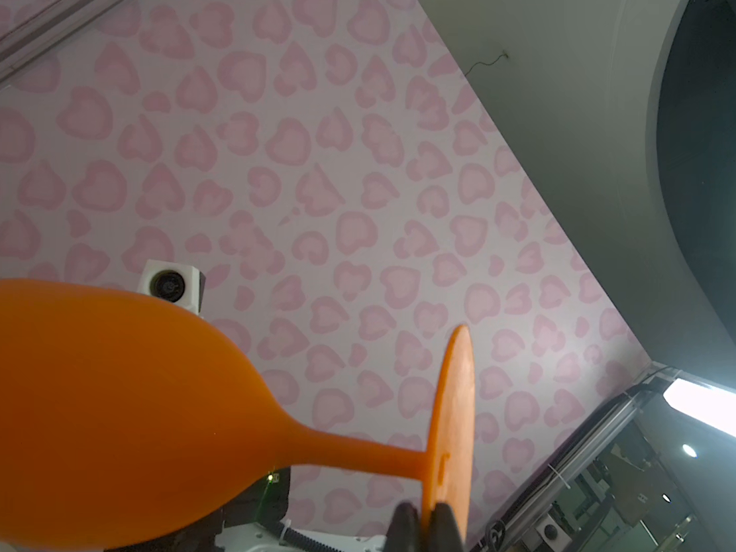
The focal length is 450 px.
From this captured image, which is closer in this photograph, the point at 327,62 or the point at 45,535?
the point at 45,535

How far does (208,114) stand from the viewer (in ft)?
2.359

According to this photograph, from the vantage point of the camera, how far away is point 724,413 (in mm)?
613

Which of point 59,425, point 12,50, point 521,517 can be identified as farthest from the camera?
point 521,517

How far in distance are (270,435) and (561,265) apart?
2.627 ft

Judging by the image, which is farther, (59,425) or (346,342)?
(346,342)

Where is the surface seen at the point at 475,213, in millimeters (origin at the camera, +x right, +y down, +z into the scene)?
(196, -106, 784)

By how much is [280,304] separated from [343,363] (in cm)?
14.0

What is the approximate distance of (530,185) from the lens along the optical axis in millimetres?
791

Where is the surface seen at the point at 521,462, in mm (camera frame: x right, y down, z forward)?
(289, 327, 807)

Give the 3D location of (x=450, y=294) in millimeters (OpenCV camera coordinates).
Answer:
(150, 31, 786)

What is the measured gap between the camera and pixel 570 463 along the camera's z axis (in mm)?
780

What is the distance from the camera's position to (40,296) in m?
0.125

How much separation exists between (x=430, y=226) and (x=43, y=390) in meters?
0.701

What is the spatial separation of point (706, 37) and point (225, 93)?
6.889ft

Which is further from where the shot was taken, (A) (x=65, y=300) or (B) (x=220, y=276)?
(B) (x=220, y=276)

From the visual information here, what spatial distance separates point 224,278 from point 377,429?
1.142 ft

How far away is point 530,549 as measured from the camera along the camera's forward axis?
77.8cm

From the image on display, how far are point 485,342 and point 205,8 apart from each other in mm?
679

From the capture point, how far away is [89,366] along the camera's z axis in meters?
0.109

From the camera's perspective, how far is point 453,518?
3.31 inches

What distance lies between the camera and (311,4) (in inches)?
28.48

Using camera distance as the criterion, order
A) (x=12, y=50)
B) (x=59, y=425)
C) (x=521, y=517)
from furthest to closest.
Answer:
(x=521, y=517)
(x=12, y=50)
(x=59, y=425)
